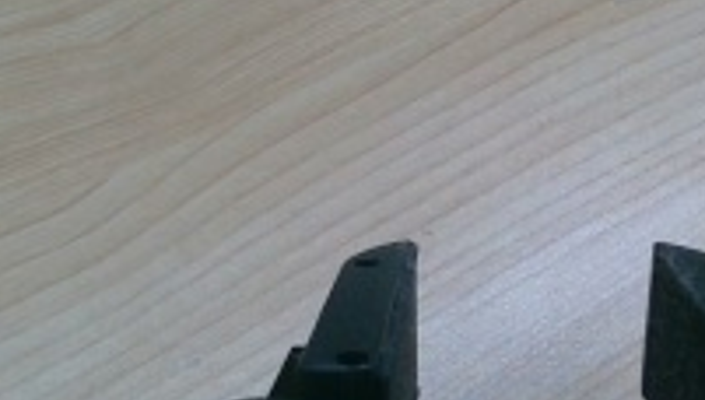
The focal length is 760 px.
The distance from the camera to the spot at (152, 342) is 16.0 centimeters.
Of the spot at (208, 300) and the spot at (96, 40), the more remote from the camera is the spot at (96, 40).
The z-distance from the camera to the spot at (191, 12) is 22.6 centimeters.
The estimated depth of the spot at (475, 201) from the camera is 17.3 centimeters.
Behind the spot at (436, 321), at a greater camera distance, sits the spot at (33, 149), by 4.4 centimeters.
